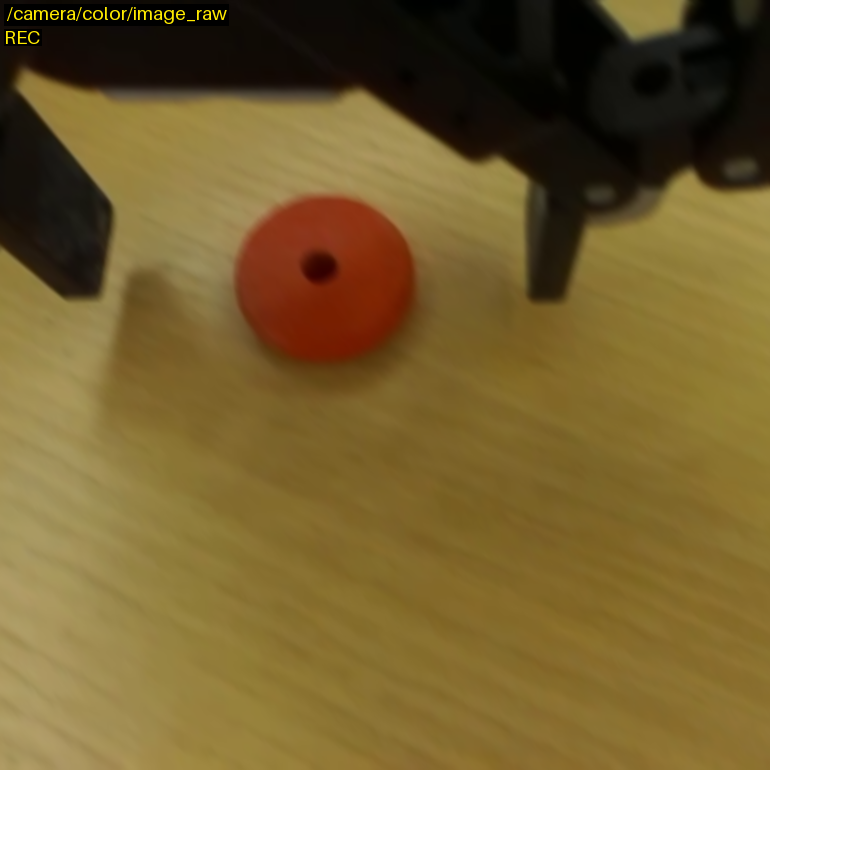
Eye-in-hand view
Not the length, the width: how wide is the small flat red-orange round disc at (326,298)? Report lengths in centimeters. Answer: Approximately 3.7 cm
